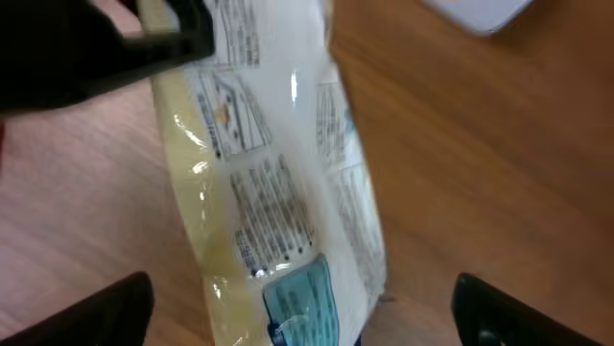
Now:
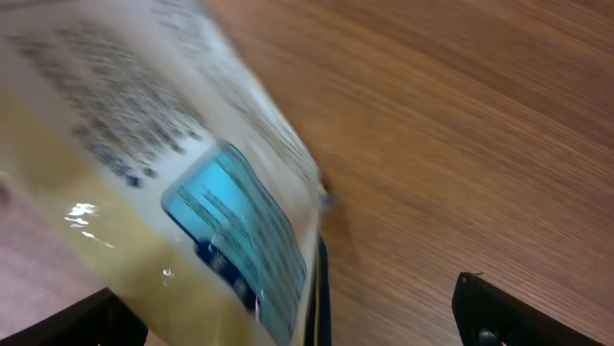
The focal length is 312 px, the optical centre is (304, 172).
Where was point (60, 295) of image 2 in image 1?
[51, 260]
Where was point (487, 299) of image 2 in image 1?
on the gripper
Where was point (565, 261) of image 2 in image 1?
[505, 272]
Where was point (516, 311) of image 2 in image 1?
on the gripper
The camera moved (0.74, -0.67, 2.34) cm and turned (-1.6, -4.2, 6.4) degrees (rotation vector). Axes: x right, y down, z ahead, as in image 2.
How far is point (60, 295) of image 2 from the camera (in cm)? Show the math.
Match in image 1: (51, 260)
Lens distortion: small
With the camera's turn undone = (51, 260) rotated by (1.6, 4.2, -6.4) degrees = (99, 271)
Shift in x = 99 - 60 = 39 px
Pixels from centre = 99 - 304 = -205 px
Depth = (focal length × move right - pixels from centre × move ahead) / shift = (312 × 0.74 - (-205) × 2.34) / 39 = (230.88 - (-479.7)) / 39 = 710.58 / 39 = 18.2 cm
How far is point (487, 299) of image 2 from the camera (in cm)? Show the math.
Match in image 1: it moves with the camera, so can't triangulate
Depth ≈ 7.8 cm
